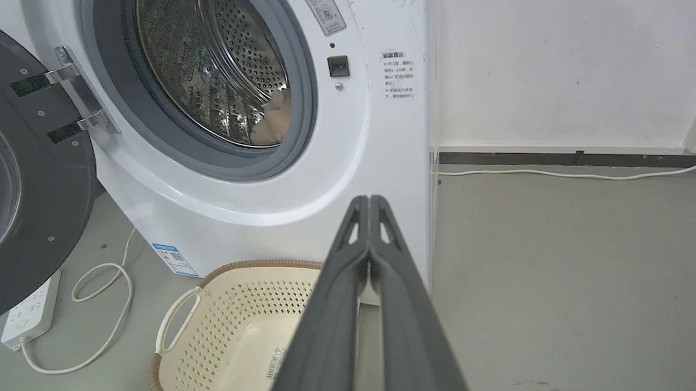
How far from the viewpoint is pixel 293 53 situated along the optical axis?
325 millimetres

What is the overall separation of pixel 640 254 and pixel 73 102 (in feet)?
3.545

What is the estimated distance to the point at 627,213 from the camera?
0.671 metres

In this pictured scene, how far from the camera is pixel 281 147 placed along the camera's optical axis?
415 millimetres

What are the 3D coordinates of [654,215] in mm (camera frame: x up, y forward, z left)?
(-48, 652, -728)

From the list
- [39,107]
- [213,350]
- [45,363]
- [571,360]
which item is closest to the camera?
[39,107]

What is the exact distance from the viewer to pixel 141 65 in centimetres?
47.5

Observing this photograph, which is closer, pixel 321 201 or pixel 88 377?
pixel 321 201

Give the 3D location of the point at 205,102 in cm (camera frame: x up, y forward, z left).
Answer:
(17.9, 57.4, 27.3)

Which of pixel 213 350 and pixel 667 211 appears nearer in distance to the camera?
pixel 213 350

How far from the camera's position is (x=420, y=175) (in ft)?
1.182

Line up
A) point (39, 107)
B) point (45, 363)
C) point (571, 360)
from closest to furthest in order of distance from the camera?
point (39, 107) → point (571, 360) → point (45, 363)

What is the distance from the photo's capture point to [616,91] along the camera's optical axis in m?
0.678

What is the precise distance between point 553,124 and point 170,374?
0.995m

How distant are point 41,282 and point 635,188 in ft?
4.154

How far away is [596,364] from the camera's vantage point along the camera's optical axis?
18.25 inches

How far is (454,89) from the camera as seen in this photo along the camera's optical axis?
789mm

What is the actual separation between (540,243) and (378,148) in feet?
1.755

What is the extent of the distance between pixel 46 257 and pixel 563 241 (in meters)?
0.975

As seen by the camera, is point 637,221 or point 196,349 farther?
point 637,221

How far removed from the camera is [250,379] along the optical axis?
547mm

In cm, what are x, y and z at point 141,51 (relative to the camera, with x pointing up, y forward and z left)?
(22.9, 47.1, 32.8)

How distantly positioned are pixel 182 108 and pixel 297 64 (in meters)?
0.317
